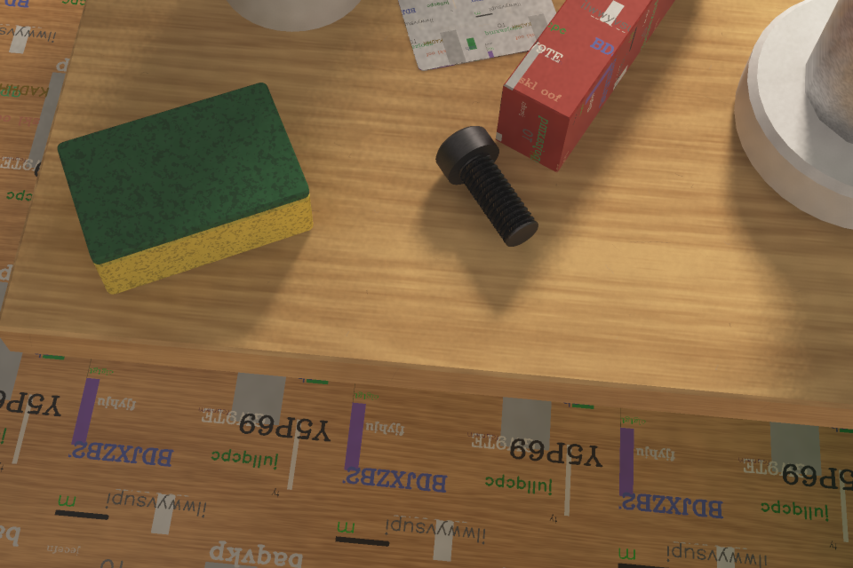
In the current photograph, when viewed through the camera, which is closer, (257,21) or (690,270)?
(690,270)

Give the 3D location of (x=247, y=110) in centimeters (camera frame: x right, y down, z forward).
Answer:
(-9.0, -8.7, 60.0)

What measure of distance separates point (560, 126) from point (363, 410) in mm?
768

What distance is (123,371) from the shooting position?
52.55 inches

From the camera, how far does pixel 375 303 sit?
0.598 m

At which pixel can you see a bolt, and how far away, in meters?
(486, 182), 0.604 meters

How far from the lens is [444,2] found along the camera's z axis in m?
0.683

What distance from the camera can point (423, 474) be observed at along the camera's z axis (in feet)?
4.235

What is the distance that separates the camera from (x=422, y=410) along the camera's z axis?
132.3 cm

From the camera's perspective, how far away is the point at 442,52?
667 mm

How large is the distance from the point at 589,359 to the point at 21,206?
101.8cm

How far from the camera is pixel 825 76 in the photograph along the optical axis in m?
0.596

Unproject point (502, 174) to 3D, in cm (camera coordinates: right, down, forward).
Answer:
(3.9, -5.6, 60.9)

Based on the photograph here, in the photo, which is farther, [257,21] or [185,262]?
[257,21]

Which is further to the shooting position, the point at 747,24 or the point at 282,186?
the point at 747,24

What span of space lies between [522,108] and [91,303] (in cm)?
23.7

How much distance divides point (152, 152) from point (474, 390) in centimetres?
19.9

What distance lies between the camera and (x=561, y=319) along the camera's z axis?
0.596 meters
